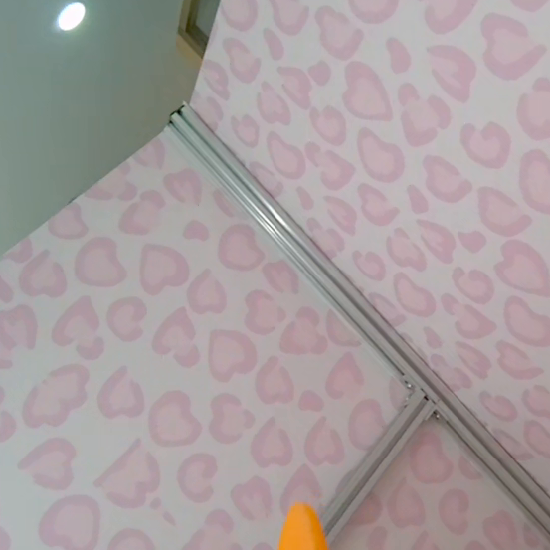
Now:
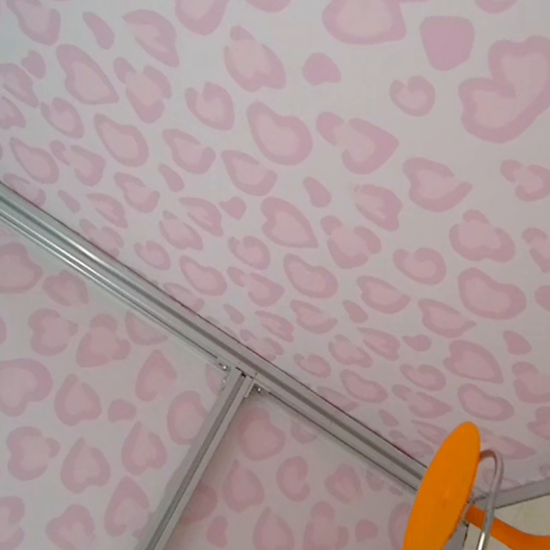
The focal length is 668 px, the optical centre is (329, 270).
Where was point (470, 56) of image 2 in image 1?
out of view
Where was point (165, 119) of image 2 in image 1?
[432, 146]
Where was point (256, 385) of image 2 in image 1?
[436, 411]
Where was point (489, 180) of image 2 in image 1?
out of view
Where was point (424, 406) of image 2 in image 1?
out of view
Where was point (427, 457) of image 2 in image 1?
out of view
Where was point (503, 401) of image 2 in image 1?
out of view
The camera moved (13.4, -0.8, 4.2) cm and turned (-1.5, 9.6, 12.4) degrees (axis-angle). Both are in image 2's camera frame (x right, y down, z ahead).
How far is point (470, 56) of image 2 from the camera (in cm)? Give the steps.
In image 1: out of view, so can't triangulate
Depth by eye ≈ 51.3 cm
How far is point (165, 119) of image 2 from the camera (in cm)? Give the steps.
In image 1: (432, 146)
Lens distortion: small, but non-square pixels can throw off triangulation
Depth by eye ≈ 72.0 cm
